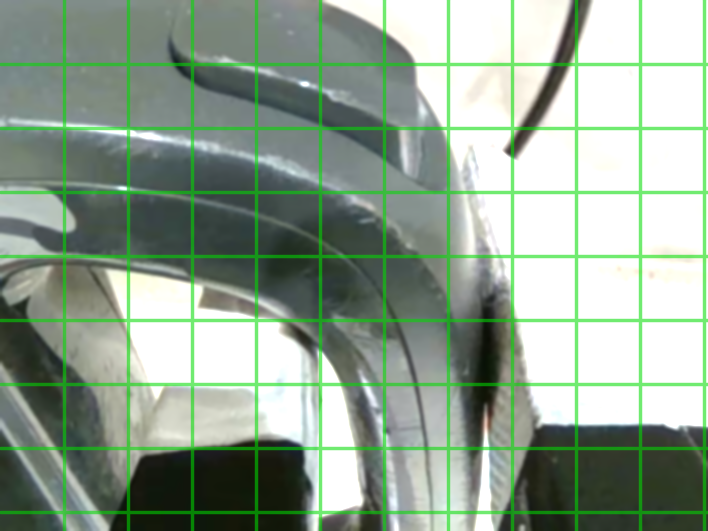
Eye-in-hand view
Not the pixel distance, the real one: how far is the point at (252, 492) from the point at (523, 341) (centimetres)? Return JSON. {"result_cm": 3.3}
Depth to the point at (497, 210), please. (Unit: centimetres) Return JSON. {"result_cm": 10.5}
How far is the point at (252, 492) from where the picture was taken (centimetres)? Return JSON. {"result_cm": 7.5}
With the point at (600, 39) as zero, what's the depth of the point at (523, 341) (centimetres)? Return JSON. {"result_cm": -21.2}
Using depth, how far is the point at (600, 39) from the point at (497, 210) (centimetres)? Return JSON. {"result_cm": 22.2}
